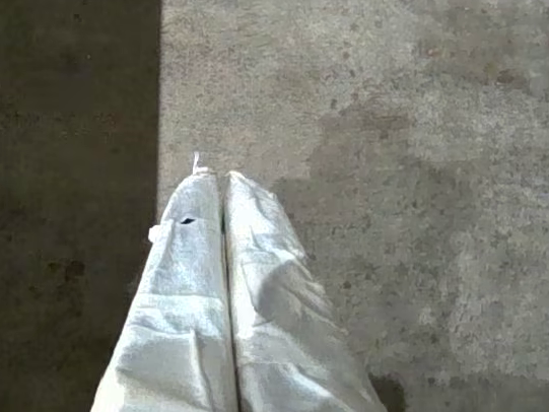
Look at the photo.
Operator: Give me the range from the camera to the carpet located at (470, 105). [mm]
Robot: Close to 630 mm.
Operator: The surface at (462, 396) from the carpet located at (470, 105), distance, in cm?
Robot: It's about 26.1 cm.
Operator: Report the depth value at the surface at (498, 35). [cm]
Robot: Roughly 63.7 cm from the viewpoint.
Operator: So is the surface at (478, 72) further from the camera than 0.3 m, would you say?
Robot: yes
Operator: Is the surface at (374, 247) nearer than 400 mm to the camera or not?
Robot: no
